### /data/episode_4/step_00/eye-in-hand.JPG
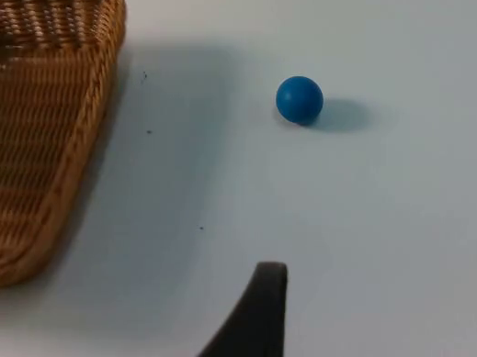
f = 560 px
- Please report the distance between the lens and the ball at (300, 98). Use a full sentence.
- As far as I can tell, the ball at (300, 98) is 496 mm from the camera.
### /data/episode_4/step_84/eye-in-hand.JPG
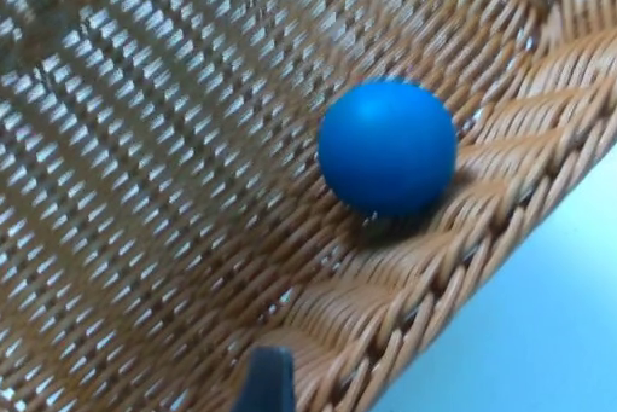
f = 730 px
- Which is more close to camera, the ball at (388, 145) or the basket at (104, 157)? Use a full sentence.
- Checking the ball at (388, 145) against the basket at (104, 157), the one with less depth is the ball.
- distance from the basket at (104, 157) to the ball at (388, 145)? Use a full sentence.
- The distance from the basket at (104, 157) to the ball at (388, 145) is 103 mm.
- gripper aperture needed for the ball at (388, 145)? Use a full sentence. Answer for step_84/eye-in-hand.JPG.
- To grasp the ball at (388, 145), the gripper must open about 46 mm.
